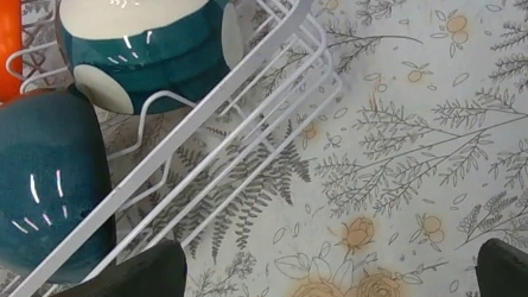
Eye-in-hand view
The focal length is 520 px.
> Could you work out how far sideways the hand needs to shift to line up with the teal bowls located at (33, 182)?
Left 157 millimetres
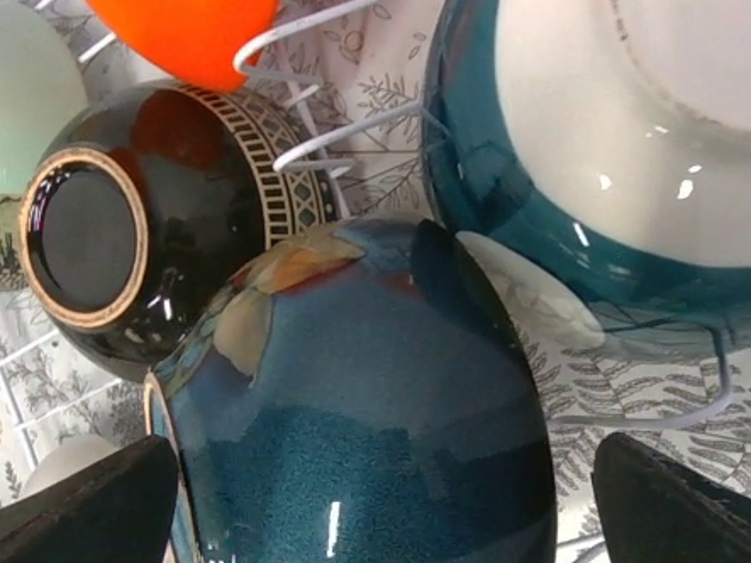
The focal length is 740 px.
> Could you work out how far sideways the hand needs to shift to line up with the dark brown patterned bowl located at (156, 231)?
Left 65 millimetres
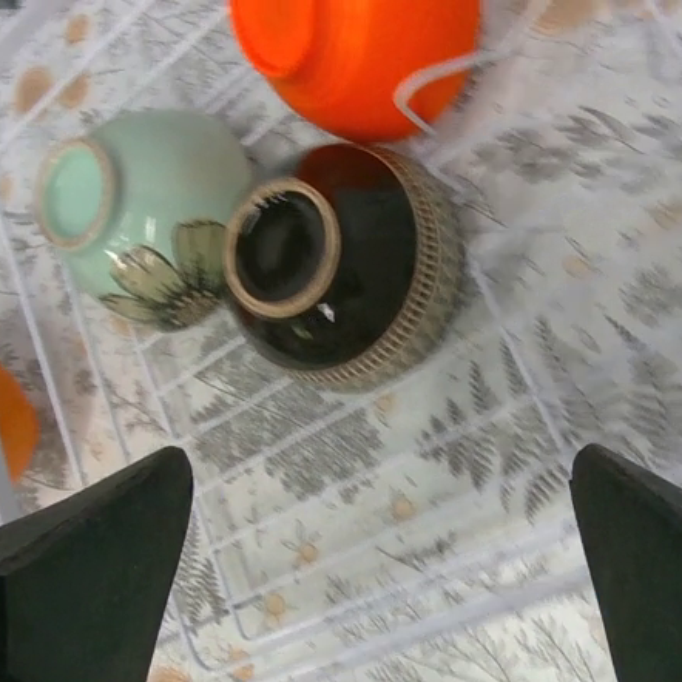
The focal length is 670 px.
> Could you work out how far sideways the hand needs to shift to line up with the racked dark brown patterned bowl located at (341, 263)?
Left 16 millimetres
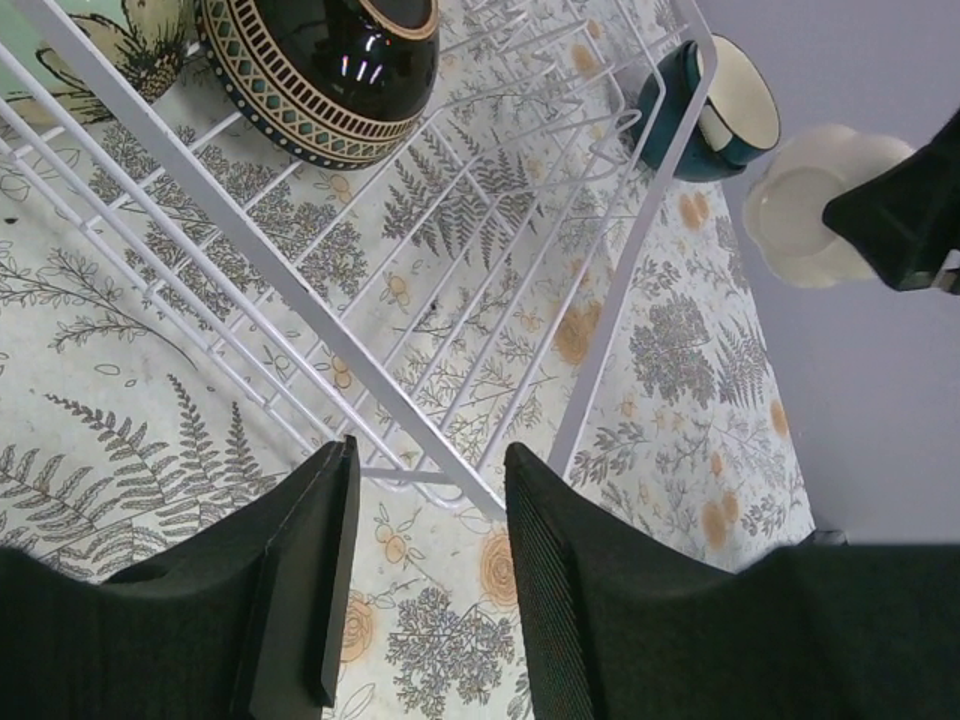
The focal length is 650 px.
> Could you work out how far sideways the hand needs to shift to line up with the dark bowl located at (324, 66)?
Left 42 millimetres
